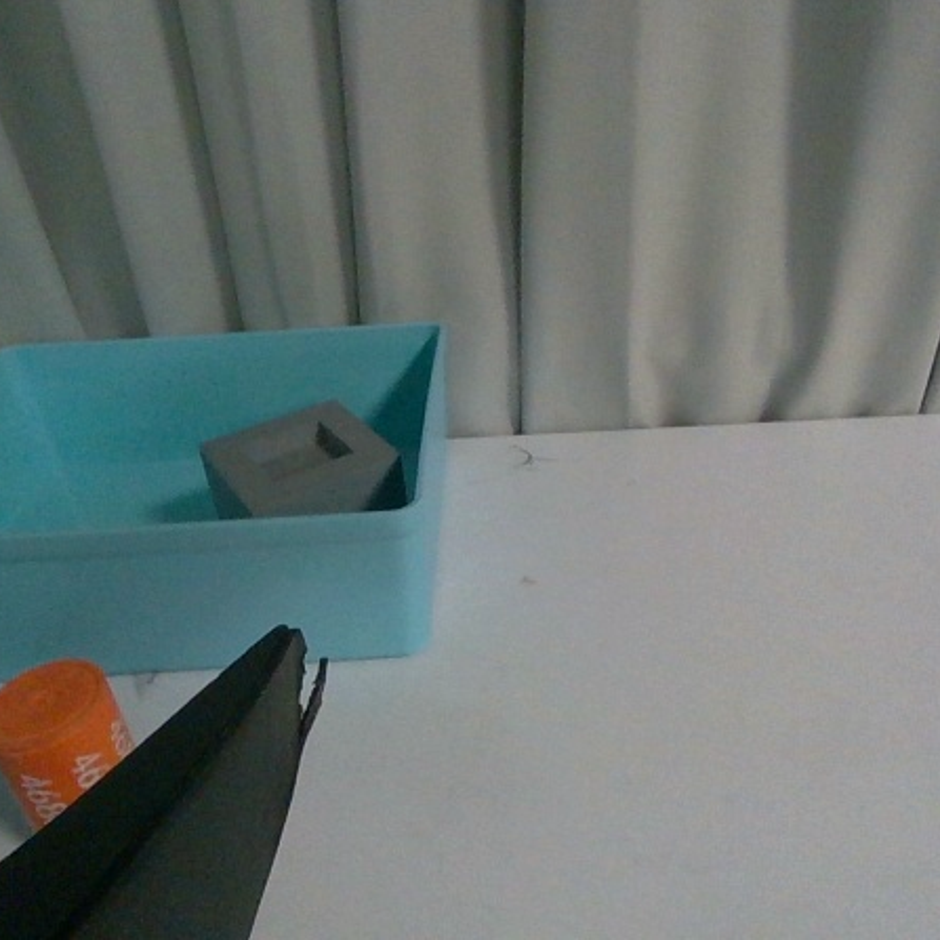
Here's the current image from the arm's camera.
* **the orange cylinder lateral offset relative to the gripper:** Left 19 cm
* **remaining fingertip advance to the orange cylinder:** 14 cm
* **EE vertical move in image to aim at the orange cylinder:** Down
